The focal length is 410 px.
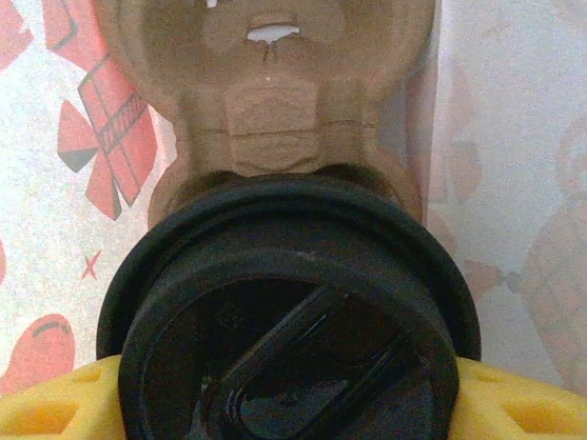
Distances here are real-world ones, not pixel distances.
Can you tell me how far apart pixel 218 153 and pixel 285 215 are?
7.7cm

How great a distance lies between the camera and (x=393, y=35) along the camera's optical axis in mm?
130

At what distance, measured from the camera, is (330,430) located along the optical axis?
8.2 centimetres

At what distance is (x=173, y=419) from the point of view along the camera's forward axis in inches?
3.11

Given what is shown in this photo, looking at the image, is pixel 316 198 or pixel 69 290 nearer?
pixel 316 198

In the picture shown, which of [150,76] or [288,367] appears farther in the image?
[150,76]

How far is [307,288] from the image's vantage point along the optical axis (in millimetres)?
74

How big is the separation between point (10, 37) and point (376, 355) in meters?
0.105

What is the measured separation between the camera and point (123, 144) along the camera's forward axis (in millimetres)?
149

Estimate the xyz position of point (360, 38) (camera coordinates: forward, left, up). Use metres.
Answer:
(0.144, -0.023, 0.063)

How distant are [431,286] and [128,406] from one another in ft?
0.217

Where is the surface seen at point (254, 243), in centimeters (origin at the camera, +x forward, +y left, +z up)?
(7.0, 0.7, -0.4)

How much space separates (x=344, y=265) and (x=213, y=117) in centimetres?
9.4

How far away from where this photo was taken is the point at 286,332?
76mm

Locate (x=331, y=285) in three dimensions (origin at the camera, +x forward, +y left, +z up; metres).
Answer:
(0.069, -0.006, -0.011)

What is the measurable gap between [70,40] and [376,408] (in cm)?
12.3

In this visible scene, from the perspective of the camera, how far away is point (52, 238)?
0.111 meters

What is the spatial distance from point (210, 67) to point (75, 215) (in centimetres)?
7.0

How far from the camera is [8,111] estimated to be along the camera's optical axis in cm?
9.3

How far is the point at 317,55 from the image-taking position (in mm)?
151

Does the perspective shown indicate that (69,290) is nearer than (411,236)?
No
